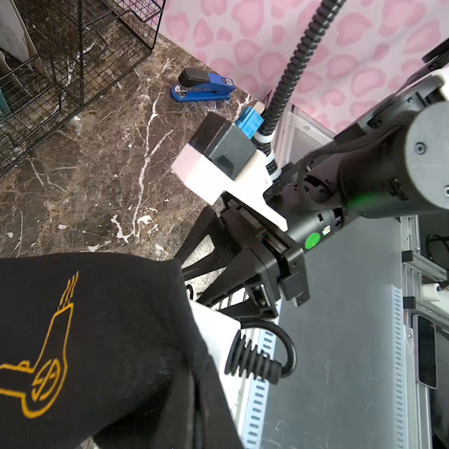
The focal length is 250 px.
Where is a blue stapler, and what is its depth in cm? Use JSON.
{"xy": [201, 86], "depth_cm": 53.9}
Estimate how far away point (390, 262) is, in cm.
68.3
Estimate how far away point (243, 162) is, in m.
0.157
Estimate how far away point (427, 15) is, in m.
0.473
